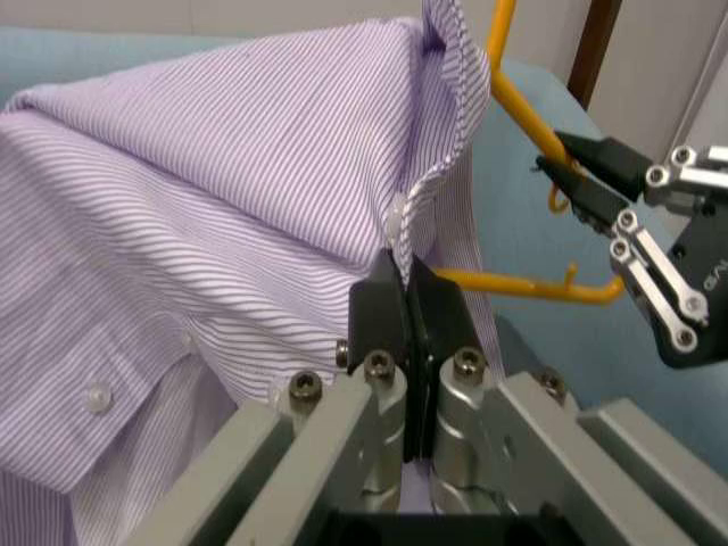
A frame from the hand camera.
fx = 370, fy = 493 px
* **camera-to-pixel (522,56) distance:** 703mm
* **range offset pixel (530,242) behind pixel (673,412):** 200mm
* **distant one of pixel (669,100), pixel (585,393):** pixel (669,100)
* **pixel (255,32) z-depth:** 553mm
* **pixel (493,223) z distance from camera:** 740mm
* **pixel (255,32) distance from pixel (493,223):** 503mm
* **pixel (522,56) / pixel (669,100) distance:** 447mm
